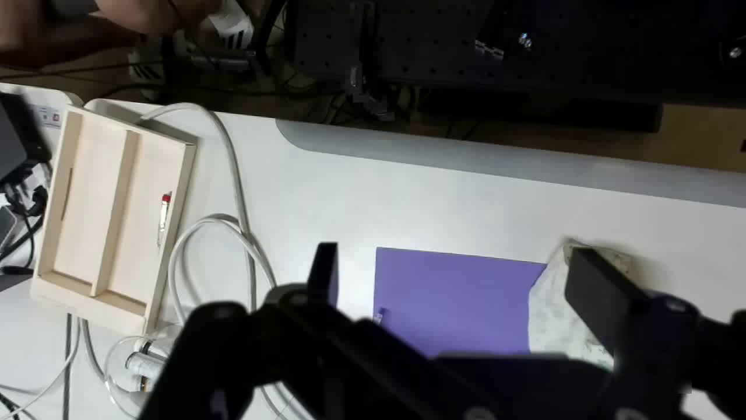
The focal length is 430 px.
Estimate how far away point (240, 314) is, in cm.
10.8
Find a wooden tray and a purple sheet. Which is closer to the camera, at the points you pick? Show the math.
Wooden tray: pixel (123, 165), depth ≈ 59.1 cm
Purple sheet: pixel (451, 296), depth ≈ 51.2 cm
Depths: 51.2 < 59.1
Answer: purple sheet
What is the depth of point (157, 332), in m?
0.62
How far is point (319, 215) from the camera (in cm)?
54.4
